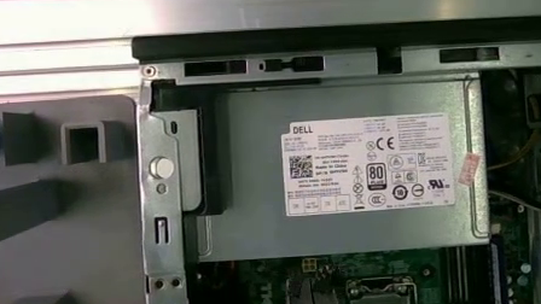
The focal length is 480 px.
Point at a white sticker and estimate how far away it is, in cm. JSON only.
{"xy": [370, 164], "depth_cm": 21.8}
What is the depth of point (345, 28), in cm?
20.9
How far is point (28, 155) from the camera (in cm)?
35.4
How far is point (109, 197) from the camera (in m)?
0.36
